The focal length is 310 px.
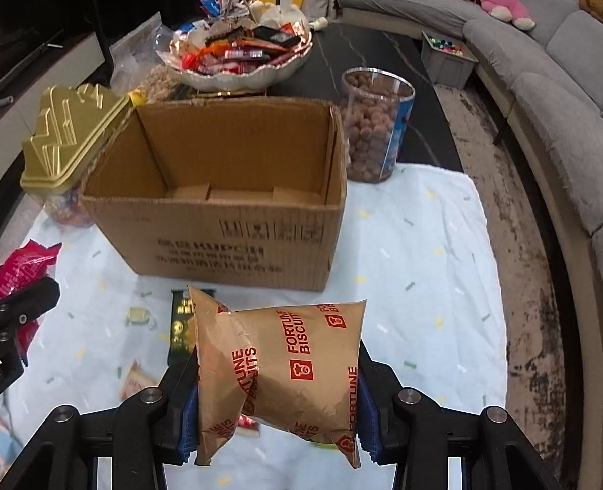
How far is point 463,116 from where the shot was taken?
1259 mm

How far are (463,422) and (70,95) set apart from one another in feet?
1.693

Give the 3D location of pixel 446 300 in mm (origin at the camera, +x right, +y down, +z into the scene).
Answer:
(177, 66, 344)

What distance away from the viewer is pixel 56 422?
5.0 cm

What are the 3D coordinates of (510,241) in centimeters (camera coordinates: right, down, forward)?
(71.1, -1.7, 88.5)

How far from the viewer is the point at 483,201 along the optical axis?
0.972 metres

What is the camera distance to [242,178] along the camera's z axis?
0.394m

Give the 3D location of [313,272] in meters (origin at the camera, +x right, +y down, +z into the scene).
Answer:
(0.011, 0.027, 0.301)

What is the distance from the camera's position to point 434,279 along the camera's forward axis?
360 mm

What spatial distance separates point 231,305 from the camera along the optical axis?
33.6cm

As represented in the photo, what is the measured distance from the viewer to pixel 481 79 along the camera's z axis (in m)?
1.227

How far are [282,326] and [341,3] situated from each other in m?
1.939

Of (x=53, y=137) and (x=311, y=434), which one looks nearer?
(x=311, y=434)

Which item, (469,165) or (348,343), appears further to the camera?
(469,165)

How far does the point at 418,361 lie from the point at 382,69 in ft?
2.171

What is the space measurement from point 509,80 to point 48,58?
214.1 cm

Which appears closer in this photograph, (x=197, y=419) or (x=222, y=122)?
(x=197, y=419)

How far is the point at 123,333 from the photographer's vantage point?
1.016 feet

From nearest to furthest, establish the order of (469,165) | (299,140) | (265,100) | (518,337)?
(265,100), (299,140), (518,337), (469,165)

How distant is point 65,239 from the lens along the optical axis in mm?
373

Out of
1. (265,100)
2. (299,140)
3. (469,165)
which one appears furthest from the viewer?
(469,165)

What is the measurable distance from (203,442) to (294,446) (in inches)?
9.14

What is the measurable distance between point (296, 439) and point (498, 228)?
975mm
